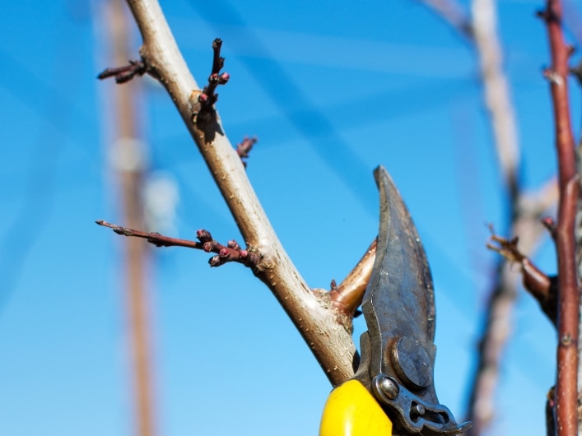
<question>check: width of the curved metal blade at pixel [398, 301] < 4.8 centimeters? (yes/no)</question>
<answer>yes</answer>
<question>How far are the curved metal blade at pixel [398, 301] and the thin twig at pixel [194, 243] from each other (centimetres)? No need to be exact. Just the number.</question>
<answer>6</answer>
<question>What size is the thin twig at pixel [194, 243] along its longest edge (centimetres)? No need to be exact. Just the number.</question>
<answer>4</answer>
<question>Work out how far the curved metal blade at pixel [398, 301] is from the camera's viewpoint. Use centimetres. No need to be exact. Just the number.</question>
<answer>37</answer>
